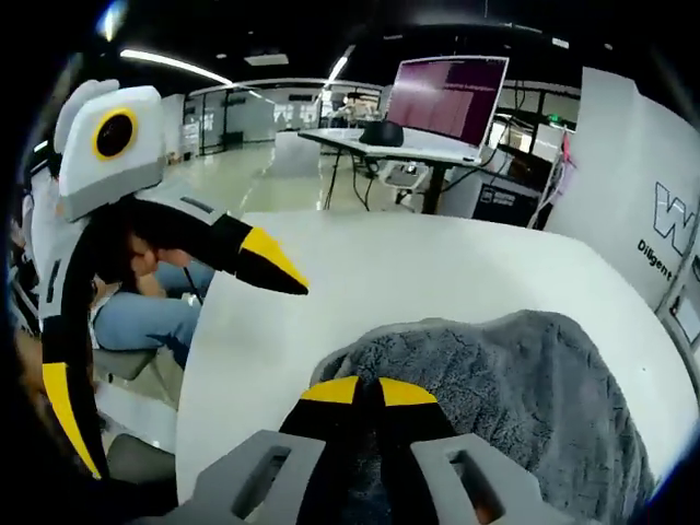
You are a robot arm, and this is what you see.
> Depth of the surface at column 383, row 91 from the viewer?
480.1 centimetres
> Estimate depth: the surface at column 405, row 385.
10.0 centimetres
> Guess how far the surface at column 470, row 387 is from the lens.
11.6 centimetres
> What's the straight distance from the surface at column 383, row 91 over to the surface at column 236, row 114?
390.8 centimetres
